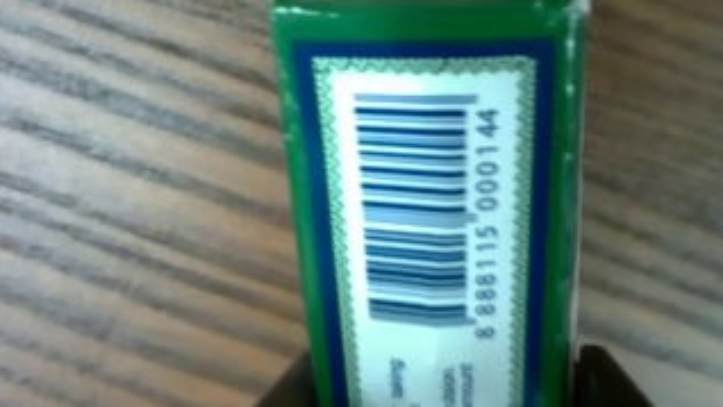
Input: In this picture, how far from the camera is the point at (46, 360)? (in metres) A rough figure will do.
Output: Approximately 0.12 m.
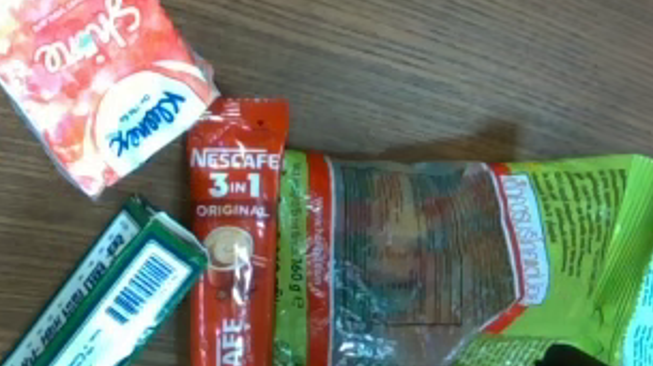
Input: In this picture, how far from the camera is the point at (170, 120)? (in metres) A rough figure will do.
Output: Approximately 0.20 m.
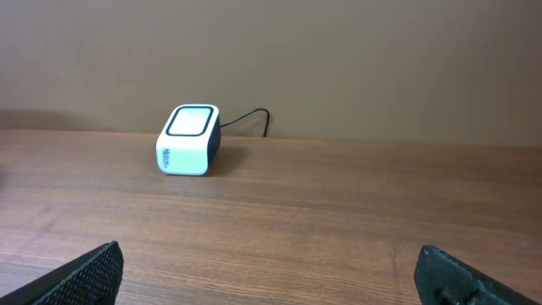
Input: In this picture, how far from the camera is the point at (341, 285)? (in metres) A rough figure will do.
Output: Approximately 0.31 m.
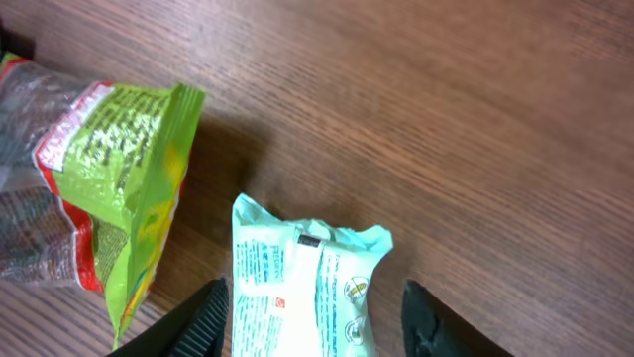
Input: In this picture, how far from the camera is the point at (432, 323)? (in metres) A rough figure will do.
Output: Approximately 0.07 m.
